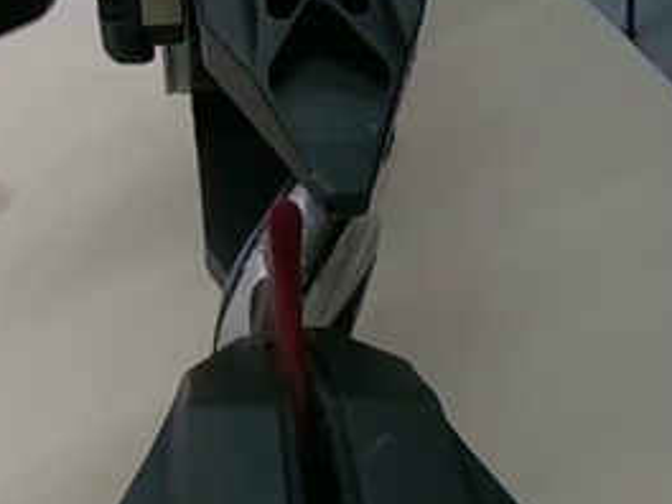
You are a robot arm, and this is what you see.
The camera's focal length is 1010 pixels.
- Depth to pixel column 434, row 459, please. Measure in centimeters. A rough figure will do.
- ~7 centimeters.
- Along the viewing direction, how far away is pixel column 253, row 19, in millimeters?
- ~123 millimeters.
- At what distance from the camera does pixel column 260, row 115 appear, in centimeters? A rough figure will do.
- ~12 centimeters.
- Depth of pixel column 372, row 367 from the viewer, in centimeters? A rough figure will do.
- ~9 centimeters.
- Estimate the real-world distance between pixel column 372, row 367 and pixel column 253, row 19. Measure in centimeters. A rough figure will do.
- ~6 centimeters.
